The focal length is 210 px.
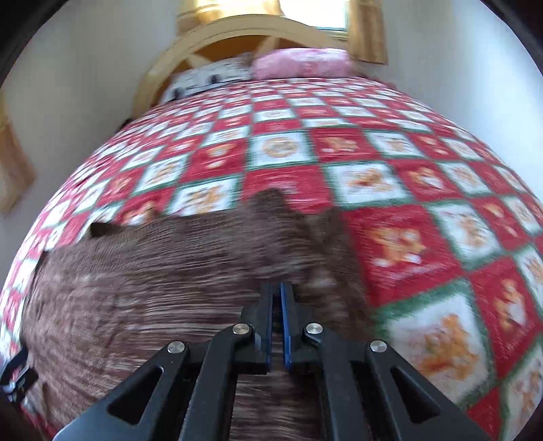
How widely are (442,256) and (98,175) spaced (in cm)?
62.6

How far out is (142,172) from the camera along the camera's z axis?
0.971 ft

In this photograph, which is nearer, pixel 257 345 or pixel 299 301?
pixel 257 345

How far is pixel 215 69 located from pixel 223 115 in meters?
0.893

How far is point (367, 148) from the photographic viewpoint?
257 mm

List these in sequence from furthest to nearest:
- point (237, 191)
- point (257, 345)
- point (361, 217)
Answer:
1. point (237, 191)
2. point (361, 217)
3. point (257, 345)

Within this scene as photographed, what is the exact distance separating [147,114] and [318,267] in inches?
50.43

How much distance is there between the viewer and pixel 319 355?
0.061m

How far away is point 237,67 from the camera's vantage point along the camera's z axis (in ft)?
3.142

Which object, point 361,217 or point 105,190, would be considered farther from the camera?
point 105,190

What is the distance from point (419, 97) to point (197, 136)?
1.919 m

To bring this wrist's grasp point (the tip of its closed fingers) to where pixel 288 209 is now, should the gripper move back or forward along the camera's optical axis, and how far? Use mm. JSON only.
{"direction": "forward", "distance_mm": 24}

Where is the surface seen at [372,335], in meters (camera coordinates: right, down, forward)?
(0.053, 0.055, 0.094)

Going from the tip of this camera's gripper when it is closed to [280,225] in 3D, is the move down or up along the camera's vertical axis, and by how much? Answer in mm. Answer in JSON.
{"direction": "up", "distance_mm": 42}

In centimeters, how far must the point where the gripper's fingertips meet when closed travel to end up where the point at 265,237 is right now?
3.5

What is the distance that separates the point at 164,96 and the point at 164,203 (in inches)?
52.48

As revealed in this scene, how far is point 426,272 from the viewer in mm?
119

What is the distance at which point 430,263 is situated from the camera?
12.3 centimetres

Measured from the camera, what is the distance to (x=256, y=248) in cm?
13.4

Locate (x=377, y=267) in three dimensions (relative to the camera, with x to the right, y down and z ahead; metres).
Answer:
(0.072, 0.023, 0.130)

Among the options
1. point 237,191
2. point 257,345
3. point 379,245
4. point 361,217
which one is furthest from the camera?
point 237,191

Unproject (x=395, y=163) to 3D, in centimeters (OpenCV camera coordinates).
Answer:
(15.8, -9.1, 22.6)

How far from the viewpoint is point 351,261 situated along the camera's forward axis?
0.406 feet

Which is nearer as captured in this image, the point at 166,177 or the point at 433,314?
the point at 433,314

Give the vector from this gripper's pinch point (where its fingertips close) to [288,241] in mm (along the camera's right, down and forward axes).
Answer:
(8, -31, 2)

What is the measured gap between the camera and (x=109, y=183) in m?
0.301

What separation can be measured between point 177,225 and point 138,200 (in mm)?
134
